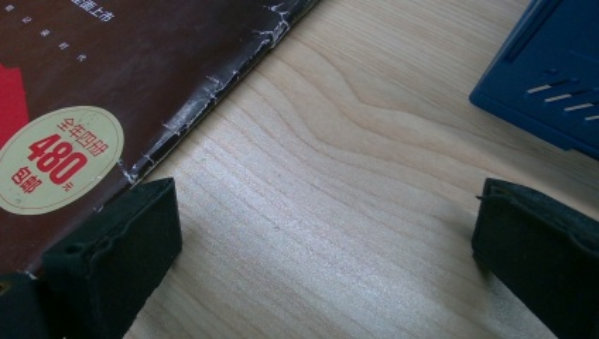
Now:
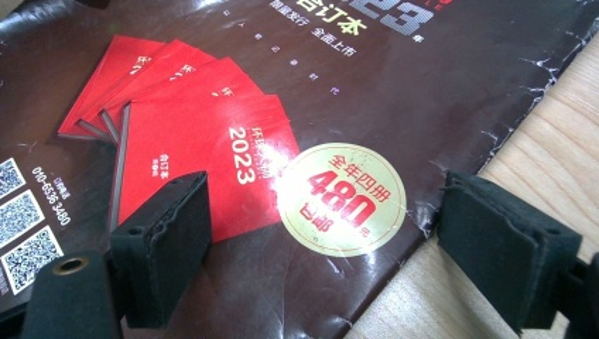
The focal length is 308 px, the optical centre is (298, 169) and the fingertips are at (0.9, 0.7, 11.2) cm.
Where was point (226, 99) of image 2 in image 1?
out of view
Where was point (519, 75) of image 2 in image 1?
[254, 21]
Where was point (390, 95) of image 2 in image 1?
[136, 54]
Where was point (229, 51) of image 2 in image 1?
out of view
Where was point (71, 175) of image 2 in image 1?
out of view
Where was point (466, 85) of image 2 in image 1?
[209, 36]
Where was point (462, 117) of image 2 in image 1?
[196, 66]
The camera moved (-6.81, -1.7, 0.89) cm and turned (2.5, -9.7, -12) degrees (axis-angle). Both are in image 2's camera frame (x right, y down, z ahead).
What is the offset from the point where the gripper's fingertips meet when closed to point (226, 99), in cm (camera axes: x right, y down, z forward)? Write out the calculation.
Match in image 1: out of view, so can't triangulate
Depth ~ 11.5 cm
Right of the camera = (x - centre x) * depth / focal length = (226 - 298) * 11.5 / 308 = -2.7 cm
Down from the camera = (y - centre y) * depth / focal length = (99 - 169) * 11.5 / 308 = -2.6 cm
From the fingertips = (right, down, depth) - fingertips = (-2.7, -2.6, 11.5) - (0.9, 0.7, 11.2) = (-3.6, -3.3, 0.3) cm
Would the fingertips close on that exact spot? no
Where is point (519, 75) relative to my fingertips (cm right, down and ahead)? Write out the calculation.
Match in image 1: (254, 21)
Lens distortion: small
Corrected for the turn = (254, 21) rotated by (-2.5, 9.7, 12) degrees = (336, 37)
Parallax in x = 336 - 519 = -183 px
Pixels from centre = 336 - 298 = 38 px
Depth = (focal length * move right - pixels from centre * move ahead) / parallax = (308 * (-6.81) - 38 * 0.89) / (-183) = (-2097.48 - 33.82) / (-183) = -2131.3 / (-183) = 11.6 cm
Right of the camera = (x - centre x) * depth / focal length = (519 - 298) * 11.6 / 308 = 8.3 cm
Down from the camera = (y - centre y) * depth / focal length = (75 - 169) * 11.6 / 308 = -3.5 cm
From the fingertips = (right, down, depth) - fingertips = (8.3, -3.5, 11.6) - (0.9, 0.7, 11.2) = (7.4, -4.2, 0.4) cm
Would the fingertips close on that exact spot? no
